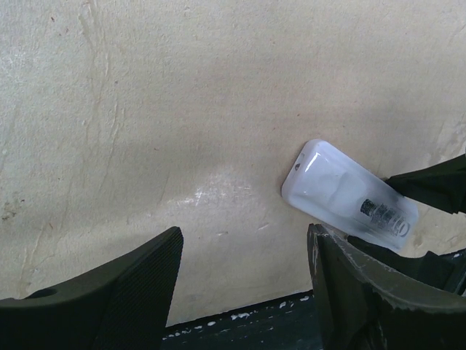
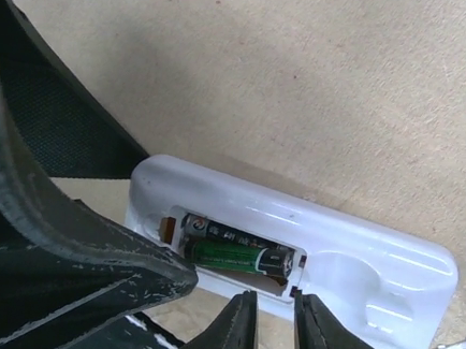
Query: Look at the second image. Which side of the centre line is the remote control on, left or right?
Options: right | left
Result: right
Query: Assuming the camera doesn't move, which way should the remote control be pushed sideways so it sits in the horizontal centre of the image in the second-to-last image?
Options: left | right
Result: left
